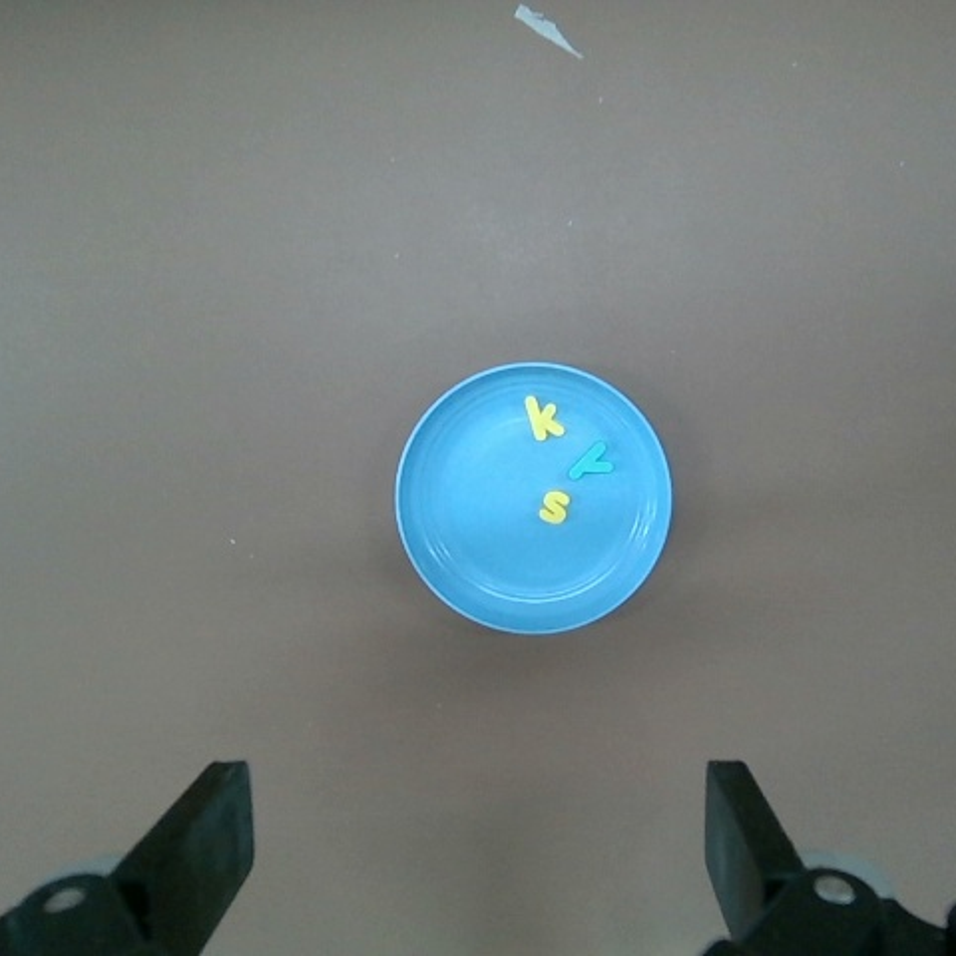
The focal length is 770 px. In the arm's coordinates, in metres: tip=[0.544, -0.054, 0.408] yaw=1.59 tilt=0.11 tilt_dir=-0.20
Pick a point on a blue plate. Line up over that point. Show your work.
Blue plate: at (534, 473)
Where the gripper would land: (528, 465)
Error right in the image ~ 0.005 m
Error up in the image ~ -0.005 m
Image right, in the arm's axes = (cos(yaw), sin(yaw)) = (cos(1.59), sin(1.59)) = (-0.019, 1.000)
Image up, in the arm's axes = (-sin(yaw), cos(yaw)) = (-1.000, -0.019)
Move = error right * image right + error up * image up = 0.005 * (-0.019, 1.000) + (-0.005) * (-1.000, -0.019) = (0.005, 0.005) m
Target = tip + move = (0.544, -0.054) + (0.005, 0.005) = (0.549, -0.049) m
Length of the move = sqrt(0.005**2 + 0.005**2) = 0.007 m
Lined up before moving (within 0.02 m)? 0.007 < 0.02, so yes
